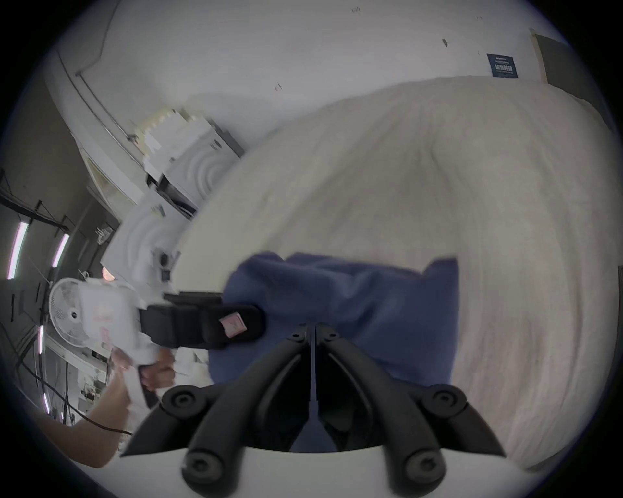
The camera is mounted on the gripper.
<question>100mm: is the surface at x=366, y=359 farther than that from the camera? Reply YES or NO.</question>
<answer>NO</answer>
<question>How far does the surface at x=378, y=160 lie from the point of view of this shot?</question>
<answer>approx. 277mm</answer>
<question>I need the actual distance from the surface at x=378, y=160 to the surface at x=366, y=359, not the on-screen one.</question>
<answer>approx. 302mm</answer>
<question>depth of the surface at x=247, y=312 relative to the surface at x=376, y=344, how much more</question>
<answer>approx. 30mm</answer>
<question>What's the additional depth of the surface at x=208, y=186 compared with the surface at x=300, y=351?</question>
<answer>approx. 1037mm</answer>
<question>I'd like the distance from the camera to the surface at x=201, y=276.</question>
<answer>approx. 414mm</answer>
